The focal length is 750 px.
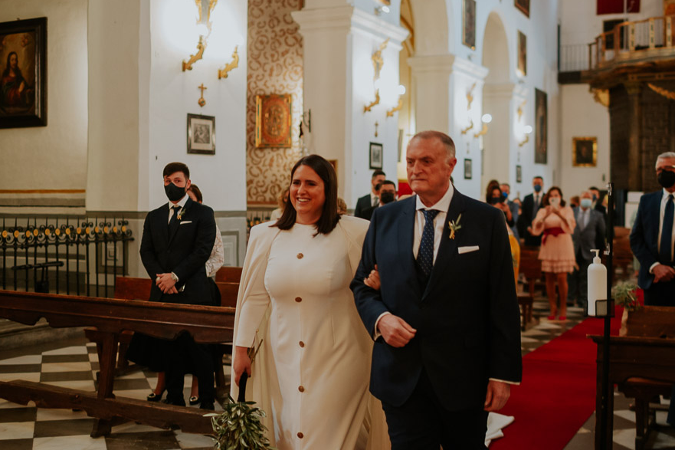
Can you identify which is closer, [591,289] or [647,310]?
[591,289]

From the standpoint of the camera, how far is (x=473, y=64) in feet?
57.9

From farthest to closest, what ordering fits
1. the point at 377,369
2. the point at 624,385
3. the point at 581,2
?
the point at 581,2
the point at 624,385
the point at 377,369

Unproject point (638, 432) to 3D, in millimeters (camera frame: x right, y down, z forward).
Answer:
(1975, 1361, 5003)

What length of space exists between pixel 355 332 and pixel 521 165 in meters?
19.5

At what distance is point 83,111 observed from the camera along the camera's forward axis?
1033 cm

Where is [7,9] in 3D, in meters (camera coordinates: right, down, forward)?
(-4.81, -3.13, 10.79)

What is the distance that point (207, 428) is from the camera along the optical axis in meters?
4.67

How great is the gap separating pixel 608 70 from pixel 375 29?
11.4 m

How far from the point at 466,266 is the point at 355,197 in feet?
32.0

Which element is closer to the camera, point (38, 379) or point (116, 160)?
point (38, 379)

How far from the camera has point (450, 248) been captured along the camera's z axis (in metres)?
2.92

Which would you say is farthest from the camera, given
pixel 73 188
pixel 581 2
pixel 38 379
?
pixel 581 2

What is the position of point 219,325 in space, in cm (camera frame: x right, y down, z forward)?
(-74, 63, 472)

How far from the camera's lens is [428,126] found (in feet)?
56.5

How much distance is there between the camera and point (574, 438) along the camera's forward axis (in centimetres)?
513

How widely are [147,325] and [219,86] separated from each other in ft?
16.5

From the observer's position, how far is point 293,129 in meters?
15.6

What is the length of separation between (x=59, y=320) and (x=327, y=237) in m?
2.70

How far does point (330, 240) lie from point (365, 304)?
1.53 ft

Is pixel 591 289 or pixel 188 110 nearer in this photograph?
pixel 591 289

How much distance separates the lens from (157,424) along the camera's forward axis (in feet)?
15.8

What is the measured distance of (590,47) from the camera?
23.8 m
